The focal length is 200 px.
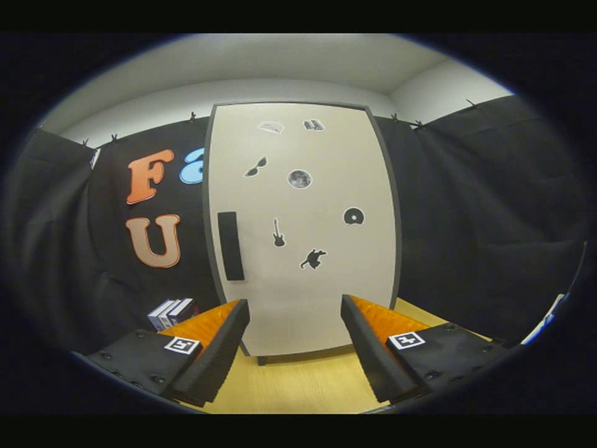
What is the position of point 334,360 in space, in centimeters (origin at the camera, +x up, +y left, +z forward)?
(-50.7, -12.2, 51.4)

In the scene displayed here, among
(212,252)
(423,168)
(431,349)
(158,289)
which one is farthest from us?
(423,168)

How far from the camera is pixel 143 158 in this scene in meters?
0.803

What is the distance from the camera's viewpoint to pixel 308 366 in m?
0.496

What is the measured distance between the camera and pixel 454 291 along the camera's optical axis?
0.902 metres

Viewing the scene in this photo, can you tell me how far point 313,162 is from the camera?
41.0 cm

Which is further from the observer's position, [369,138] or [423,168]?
[423,168]

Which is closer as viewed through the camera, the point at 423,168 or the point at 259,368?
the point at 259,368

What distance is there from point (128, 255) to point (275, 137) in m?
0.981

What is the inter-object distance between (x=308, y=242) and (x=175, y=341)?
0.343 metres

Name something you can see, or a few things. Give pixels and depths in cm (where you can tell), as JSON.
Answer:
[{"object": "pale cabinet", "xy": [303, 229], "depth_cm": 40.2}, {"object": "dark handle", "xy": [230, 246], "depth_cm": 36.8}, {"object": "wooden tabletop", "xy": [294, 386]}]

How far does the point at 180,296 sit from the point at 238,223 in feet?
2.385

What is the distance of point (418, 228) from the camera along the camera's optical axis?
3.525 feet

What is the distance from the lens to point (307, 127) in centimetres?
41.4

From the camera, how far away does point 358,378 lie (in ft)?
1.351

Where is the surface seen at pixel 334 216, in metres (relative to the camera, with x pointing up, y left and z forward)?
(0.019, -0.073, 0.412)

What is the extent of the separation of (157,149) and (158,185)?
0.823ft

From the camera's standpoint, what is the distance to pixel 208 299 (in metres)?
0.816
